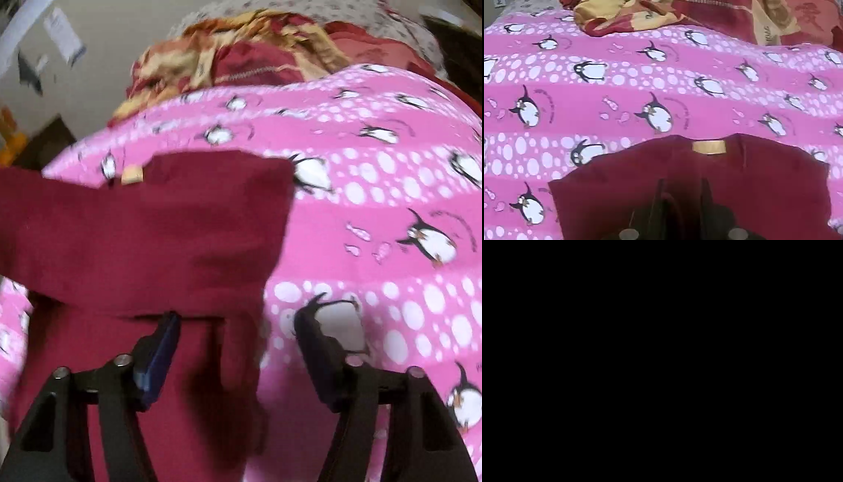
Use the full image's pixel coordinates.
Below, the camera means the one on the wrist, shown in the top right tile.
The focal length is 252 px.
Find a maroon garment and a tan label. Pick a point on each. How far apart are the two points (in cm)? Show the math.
Maroon garment: at (769, 193), depth ≈ 33.8 cm
Tan label: at (708, 146), depth ≈ 34.8 cm
Gap in the image plane ≈ 11.3 cm
Depth gap = 34.8 − 33.8 = 1.0 cm
Straight-line distance = √(gap in the image plane² + depth gap²) = √(11.3² + 1.0²) = 11.3 cm
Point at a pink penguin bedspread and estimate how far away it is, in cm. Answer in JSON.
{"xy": [606, 99], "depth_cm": 34.1}
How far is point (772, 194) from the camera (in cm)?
33.9
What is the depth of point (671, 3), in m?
0.67
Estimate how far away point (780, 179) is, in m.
0.35
